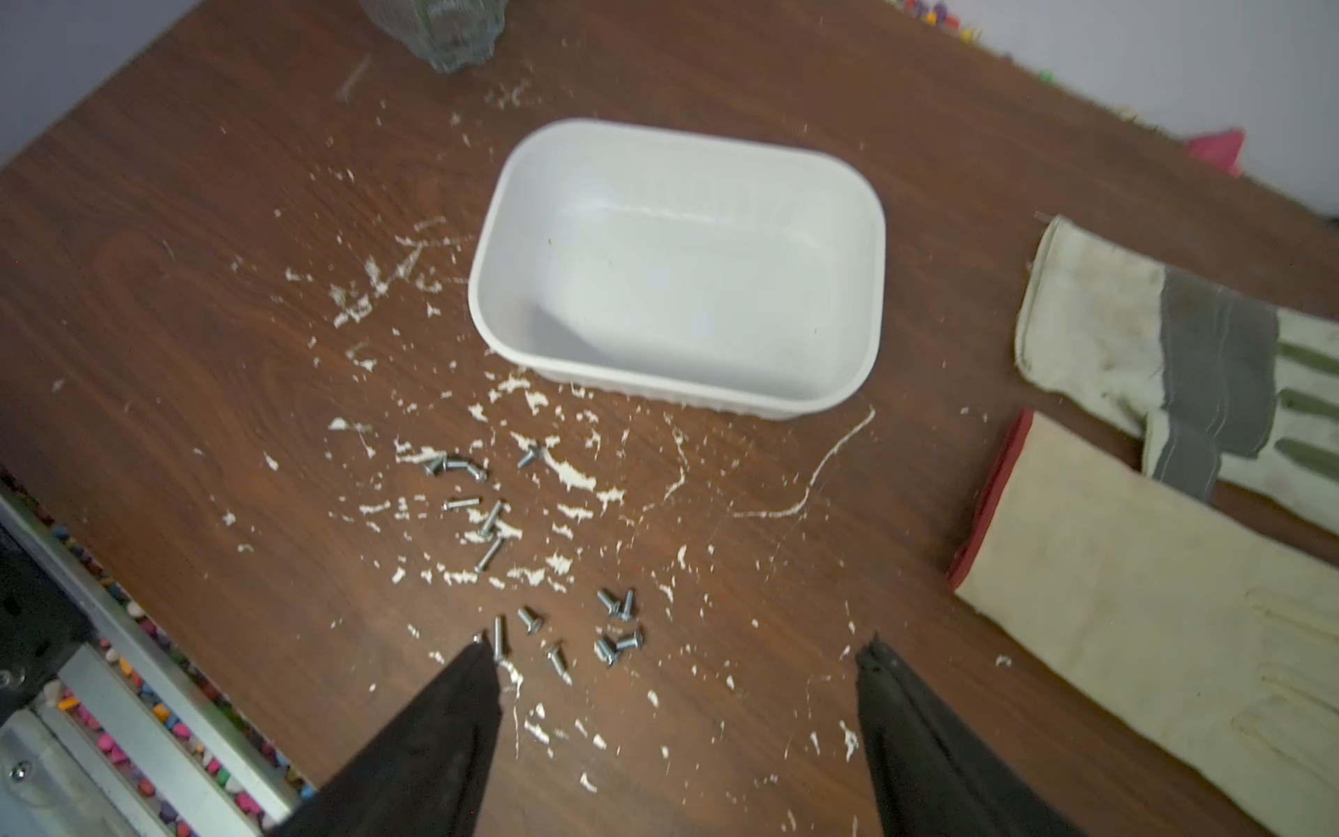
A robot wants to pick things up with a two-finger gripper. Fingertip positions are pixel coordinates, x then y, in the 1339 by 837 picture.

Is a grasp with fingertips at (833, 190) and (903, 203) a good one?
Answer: No

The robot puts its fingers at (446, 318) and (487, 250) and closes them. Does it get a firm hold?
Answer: No

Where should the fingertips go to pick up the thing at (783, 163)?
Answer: [[658, 351], [674, 441]]

